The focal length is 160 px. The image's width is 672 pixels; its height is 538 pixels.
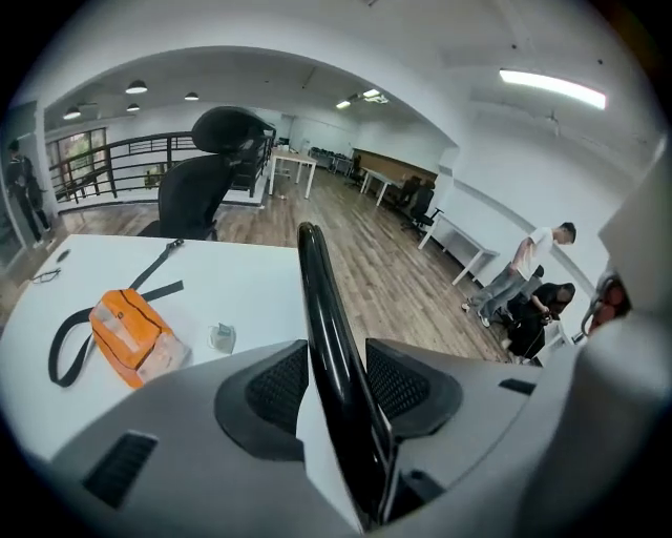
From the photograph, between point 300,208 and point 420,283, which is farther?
point 300,208

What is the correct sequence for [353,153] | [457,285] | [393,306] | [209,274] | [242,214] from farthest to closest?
1. [353,153]
2. [457,285]
3. [242,214]
4. [393,306]
5. [209,274]

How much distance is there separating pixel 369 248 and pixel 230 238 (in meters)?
1.73

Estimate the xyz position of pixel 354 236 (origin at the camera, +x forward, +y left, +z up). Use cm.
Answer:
(231.0, -29.5, 38.6)

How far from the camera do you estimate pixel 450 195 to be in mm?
2826

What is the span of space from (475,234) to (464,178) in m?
1.18

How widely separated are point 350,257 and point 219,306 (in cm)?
166.3

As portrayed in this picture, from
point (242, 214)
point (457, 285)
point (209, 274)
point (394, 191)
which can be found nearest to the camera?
point (209, 274)

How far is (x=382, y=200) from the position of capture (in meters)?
4.66

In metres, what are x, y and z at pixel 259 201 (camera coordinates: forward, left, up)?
(2.166, 1.126, 0.931)

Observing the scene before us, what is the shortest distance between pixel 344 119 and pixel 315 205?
4927mm

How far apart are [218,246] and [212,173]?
0.26m

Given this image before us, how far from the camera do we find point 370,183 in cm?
535.5

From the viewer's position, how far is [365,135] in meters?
5.17

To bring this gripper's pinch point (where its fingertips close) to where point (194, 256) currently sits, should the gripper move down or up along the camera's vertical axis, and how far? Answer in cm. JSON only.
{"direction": "up", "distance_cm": 6.7}

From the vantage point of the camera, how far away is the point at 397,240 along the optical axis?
2.73m

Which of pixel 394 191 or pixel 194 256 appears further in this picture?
pixel 394 191

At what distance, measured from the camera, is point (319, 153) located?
5.62 m

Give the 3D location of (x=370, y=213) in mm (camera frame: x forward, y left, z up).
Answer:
(3419, -802, 1106)

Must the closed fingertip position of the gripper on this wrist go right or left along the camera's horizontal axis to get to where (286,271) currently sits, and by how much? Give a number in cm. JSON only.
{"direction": "left", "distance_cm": 12.2}

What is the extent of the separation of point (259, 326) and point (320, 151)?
6.99 m

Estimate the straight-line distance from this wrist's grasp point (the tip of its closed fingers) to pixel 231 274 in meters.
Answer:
0.30

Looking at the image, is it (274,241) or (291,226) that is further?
(291,226)

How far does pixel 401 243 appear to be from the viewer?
2.68 m

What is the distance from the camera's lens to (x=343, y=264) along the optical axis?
1.73m

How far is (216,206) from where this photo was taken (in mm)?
637

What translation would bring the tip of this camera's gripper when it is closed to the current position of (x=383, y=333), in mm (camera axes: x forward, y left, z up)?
(1073, -391, -521)
